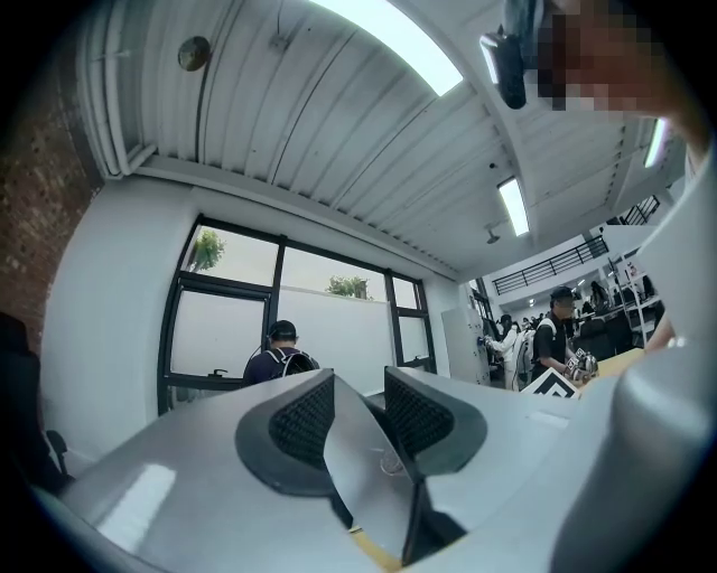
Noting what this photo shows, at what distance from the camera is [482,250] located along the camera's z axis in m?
2.76

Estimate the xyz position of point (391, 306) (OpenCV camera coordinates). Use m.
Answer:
(0.509, 0.284, 2.455)

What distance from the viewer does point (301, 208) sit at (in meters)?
1.55

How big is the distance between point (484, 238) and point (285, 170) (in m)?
3.06

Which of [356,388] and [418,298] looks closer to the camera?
[356,388]

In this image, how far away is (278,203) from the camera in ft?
4.68

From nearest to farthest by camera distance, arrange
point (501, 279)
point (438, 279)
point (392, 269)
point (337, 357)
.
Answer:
point (337, 357), point (392, 269), point (438, 279), point (501, 279)

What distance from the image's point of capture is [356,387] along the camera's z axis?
5.729 feet

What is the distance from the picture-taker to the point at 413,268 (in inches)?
110.90

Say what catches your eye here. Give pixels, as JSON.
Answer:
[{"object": "thin grey wall", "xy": [370, 471]}]

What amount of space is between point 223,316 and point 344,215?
1.61m

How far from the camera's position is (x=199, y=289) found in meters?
1.12

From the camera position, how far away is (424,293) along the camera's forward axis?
309.1 cm

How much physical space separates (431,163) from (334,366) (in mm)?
2262

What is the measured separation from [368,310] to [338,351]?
2.260 feet

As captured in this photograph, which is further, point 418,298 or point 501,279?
point 501,279

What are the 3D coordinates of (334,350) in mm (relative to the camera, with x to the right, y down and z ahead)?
(-244, 691, 1748)

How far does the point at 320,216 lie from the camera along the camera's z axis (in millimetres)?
1670
